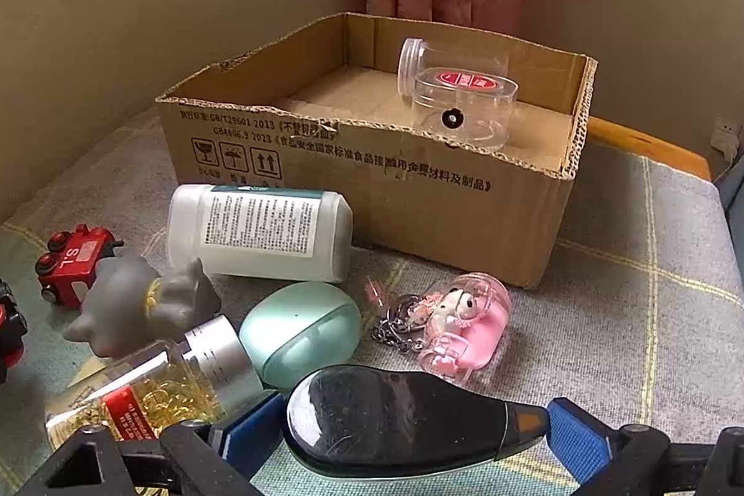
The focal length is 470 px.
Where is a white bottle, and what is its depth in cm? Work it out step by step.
Position in the image: (240, 229)
Endpoints: (256, 276), (262, 187)
Size in pixels = √((262 − 256)² + (276 − 187)²) = 89 px
Physical size ≈ 4.0 cm
Depth = focal length × physical size ÷ size in pixels = 470 × 4.0 ÷ 89 = 21.1 cm
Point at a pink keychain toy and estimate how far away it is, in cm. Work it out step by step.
Position in the image: (462, 316)
Endpoints: (371, 335), (507, 325)
Size in pixels = √((507 − 371)² + (335 − 325)²) = 136 px
Physical size ≈ 6.6 cm
Depth = focal length × physical size ÷ size in pixels = 470 × 6.6 ÷ 136 = 22.8 cm
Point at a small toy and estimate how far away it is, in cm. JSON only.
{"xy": [66, 271], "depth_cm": 20.6}
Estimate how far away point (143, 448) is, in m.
0.082
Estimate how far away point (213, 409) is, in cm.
16.6
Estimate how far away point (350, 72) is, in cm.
42.2
